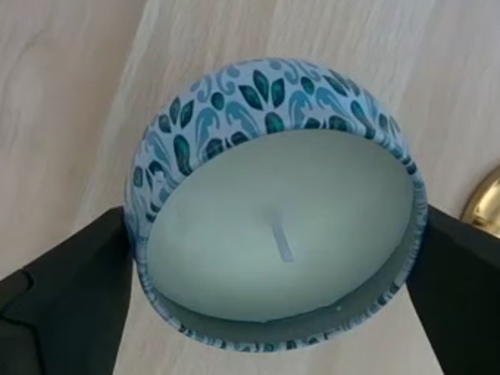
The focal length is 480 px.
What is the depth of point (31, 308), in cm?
6.3
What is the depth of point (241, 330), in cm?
10.5
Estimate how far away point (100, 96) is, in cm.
27.3
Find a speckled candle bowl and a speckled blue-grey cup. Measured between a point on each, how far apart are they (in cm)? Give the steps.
Speckled candle bowl: at (277, 208), depth ≈ 9.8 cm
Speckled blue-grey cup: at (263, 97), depth ≈ 8.4 cm
Offset across the image ≈ 2.2 cm
Depth offset = 9.8 - 8.4 = 1.4 cm
Total distance = √(offset across the image² + depth offset²) = √(2.2² + 1.4²) = 2.6 cm
